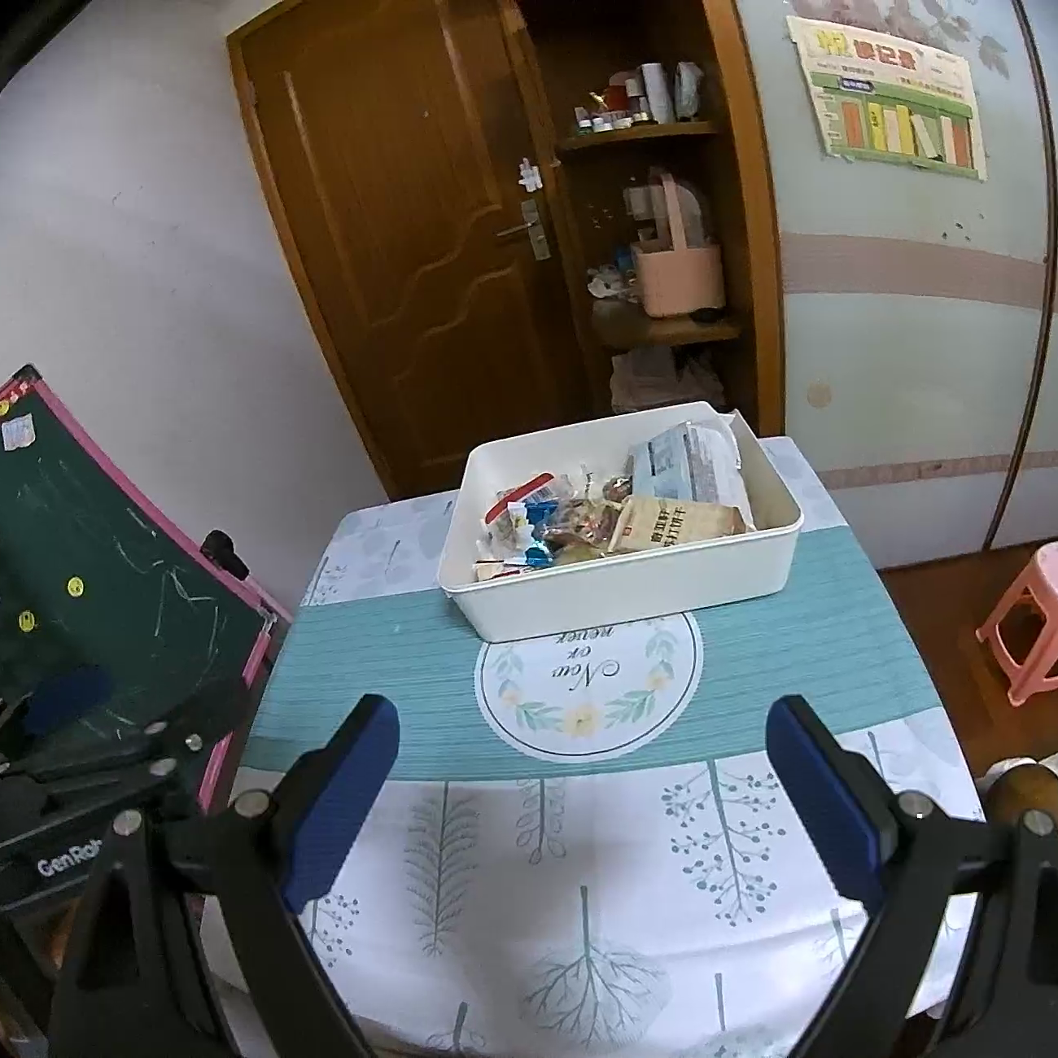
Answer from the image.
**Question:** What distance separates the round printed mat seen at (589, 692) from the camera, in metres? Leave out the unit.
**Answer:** 0.405

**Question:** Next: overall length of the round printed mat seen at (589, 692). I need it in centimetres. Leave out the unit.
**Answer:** 18.9

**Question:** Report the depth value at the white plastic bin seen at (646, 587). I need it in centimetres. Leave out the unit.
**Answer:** 41.4

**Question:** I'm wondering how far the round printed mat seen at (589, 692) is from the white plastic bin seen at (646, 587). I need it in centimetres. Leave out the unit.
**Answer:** 10.1

